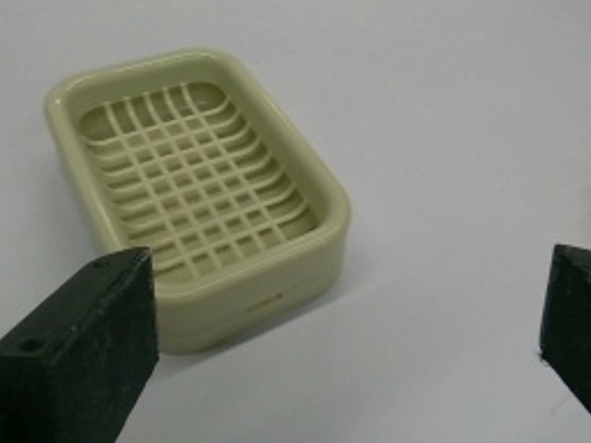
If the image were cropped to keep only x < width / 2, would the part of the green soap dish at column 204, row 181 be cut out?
No

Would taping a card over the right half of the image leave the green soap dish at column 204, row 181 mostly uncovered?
Yes

